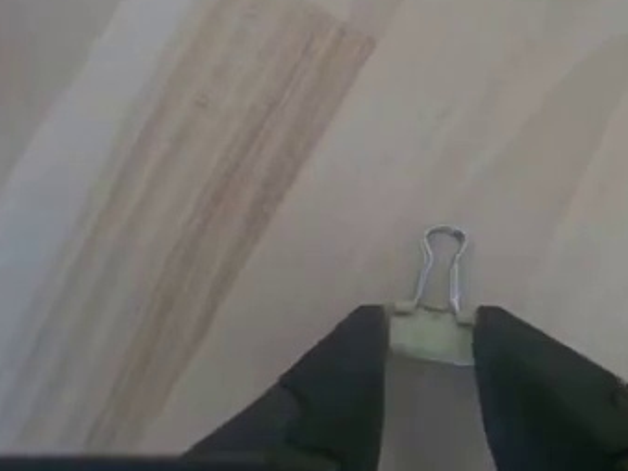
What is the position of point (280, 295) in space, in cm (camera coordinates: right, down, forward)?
(-0.5, 1.0, 10.1)

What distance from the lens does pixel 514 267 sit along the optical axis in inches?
3.97

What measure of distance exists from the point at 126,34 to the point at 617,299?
3.87 inches

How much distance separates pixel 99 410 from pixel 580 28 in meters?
0.108

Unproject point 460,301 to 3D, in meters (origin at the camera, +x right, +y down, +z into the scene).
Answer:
(0.025, 0.011, 0.098)

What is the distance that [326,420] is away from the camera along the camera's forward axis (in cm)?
6.5

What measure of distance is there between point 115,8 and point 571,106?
8.4 centimetres

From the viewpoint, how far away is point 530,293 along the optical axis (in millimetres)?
100

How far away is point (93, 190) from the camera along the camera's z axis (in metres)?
0.103

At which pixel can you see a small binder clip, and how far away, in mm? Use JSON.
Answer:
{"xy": [425, 338], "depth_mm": 96}

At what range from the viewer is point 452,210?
0.103m

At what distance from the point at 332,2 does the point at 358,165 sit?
0.101ft

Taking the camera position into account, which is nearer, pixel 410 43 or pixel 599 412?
pixel 599 412

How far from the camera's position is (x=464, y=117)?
0.344 ft

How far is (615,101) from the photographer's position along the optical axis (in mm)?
106

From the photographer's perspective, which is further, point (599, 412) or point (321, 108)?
point (321, 108)

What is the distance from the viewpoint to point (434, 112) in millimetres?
105

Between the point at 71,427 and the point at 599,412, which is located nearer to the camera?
the point at 599,412
